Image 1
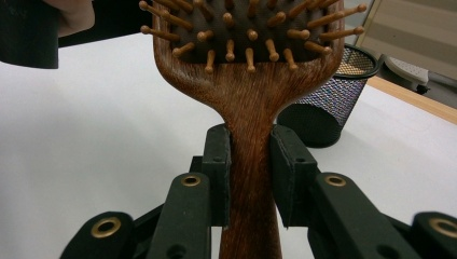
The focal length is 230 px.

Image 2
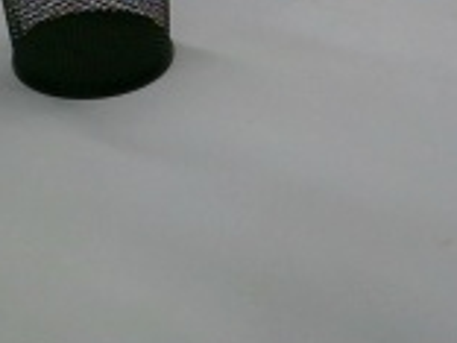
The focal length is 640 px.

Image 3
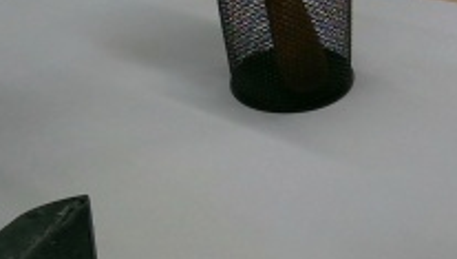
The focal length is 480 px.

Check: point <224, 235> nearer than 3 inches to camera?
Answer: No.
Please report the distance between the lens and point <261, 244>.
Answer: 8 inches.
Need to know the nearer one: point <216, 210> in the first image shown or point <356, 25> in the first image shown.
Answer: Point <216, 210> in the first image shown.
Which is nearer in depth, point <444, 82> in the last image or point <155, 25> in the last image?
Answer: Point <444, 82> in the last image.
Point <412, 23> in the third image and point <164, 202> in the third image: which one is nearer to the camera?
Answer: Point <164, 202> in the third image.
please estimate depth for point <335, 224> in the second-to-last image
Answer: 9 inches.
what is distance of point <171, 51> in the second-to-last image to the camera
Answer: 13 inches.
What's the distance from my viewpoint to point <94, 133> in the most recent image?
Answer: 12 inches.
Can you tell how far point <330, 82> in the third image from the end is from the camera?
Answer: 9 inches.
